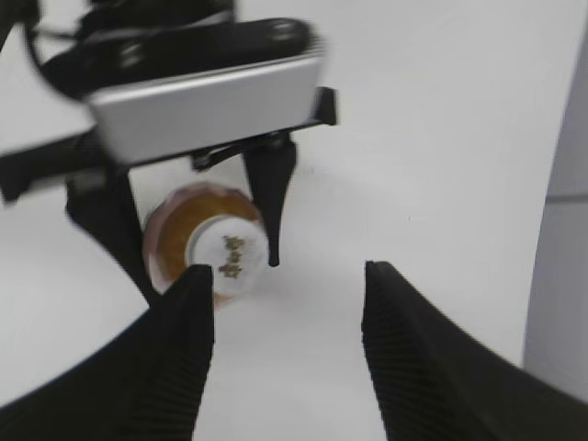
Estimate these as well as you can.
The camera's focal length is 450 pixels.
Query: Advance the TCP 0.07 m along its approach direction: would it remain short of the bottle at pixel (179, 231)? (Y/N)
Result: Y
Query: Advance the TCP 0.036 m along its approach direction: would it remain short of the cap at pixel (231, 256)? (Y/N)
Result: Y
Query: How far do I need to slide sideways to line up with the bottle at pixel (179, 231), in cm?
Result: Should be 5.1 cm to the left.
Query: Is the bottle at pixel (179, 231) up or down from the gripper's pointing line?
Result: It's down in the gripper's frame.
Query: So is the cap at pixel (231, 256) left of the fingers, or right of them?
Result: Easy: left.
